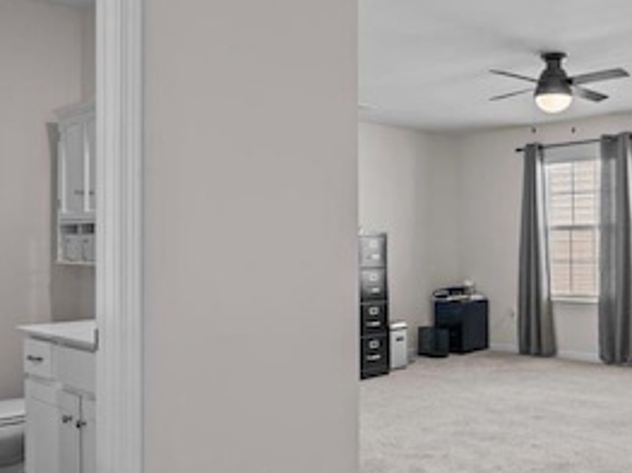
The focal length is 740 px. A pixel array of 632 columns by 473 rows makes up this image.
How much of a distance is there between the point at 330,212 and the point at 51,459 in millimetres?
1447

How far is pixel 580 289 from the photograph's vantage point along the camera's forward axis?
7.37 m

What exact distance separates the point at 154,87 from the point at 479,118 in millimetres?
5762

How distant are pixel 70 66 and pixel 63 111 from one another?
15.9 inches

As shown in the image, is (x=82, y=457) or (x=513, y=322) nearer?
(x=82, y=457)

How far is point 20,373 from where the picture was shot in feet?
13.4

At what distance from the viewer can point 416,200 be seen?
8227mm

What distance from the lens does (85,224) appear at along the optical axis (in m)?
3.86

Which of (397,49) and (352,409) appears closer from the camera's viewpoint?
(352,409)

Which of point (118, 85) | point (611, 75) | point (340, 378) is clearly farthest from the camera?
point (611, 75)

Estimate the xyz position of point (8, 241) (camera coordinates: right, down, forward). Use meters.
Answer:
(-1.49, 0.03, 4.09)

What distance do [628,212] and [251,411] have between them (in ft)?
18.0

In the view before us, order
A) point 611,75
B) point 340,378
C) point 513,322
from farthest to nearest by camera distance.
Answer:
point 513,322, point 611,75, point 340,378

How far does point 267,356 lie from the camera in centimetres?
240

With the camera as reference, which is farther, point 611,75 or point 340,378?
point 611,75

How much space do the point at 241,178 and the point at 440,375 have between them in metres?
4.80

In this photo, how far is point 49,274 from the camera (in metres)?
4.20

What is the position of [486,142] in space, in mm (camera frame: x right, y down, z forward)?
(1960, -1060, 8206)

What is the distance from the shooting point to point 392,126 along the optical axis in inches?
315

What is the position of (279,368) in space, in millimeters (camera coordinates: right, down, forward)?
(-98, 425, 2430)

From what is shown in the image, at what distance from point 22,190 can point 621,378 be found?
486cm

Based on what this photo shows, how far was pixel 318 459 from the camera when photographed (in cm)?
252

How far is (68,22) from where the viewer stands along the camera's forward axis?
14.1 ft
